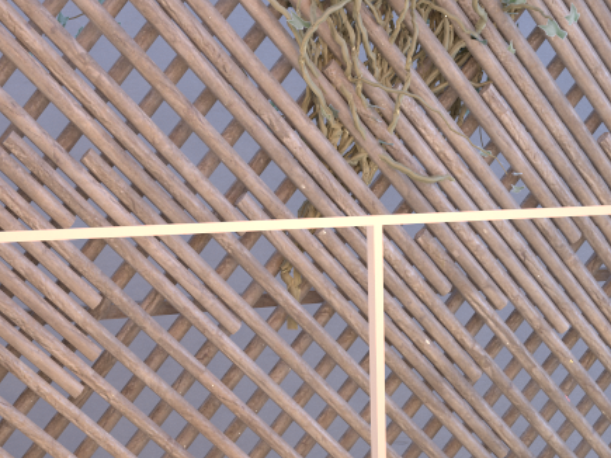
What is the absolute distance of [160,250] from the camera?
8.06 feet

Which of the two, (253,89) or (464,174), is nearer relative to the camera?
(253,89)

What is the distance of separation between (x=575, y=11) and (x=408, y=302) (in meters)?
0.64

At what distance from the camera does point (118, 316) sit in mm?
2530

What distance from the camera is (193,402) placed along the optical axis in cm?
398

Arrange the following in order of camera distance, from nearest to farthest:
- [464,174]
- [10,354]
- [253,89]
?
[10,354], [253,89], [464,174]

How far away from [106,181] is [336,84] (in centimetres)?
52

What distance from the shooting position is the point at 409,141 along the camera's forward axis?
2693 millimetres

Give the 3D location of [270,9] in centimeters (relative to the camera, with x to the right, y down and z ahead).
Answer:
(-7, -40, 262)

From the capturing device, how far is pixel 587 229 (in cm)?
289

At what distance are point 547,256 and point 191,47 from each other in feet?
3.06

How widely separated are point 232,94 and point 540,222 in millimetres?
782

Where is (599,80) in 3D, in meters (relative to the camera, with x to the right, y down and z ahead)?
(0.66, -0.30, 2.89)

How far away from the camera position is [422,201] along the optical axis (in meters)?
2.70

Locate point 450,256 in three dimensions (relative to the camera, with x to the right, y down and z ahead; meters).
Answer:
(0.33, 0.06, 2.81)

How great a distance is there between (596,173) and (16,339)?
1392 millimetres

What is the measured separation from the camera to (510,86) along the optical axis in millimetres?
2787

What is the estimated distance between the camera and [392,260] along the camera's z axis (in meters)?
2.68

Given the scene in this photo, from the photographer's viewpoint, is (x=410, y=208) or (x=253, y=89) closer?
(x=253, y=89)

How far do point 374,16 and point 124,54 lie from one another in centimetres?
55

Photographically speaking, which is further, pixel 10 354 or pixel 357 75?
pixel 357 75

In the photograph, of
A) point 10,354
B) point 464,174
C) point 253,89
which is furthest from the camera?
point 464,174

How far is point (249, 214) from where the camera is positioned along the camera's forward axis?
8.33ft
